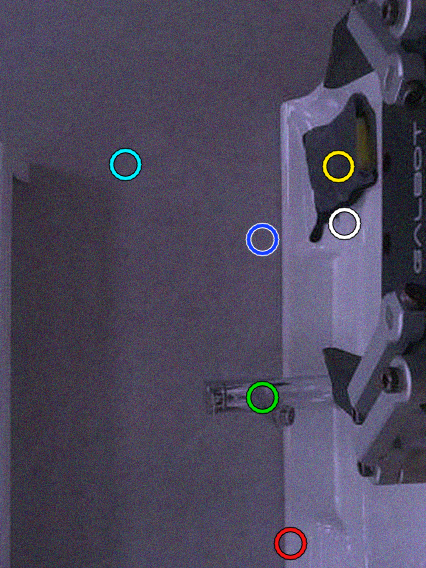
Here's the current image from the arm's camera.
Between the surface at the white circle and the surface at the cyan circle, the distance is 32.0 centimetres.
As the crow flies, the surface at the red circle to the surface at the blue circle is 43.4 centimetres.
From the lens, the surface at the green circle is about 70.0 centimetres away.
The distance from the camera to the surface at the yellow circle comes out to 65.0 centimetres.
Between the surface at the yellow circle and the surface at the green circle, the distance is 30.1 centimetres.
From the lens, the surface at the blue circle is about 80.5 centimetres away.
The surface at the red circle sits 80.1 centimetres from the camera.
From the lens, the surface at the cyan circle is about 78.2 centimetres away.
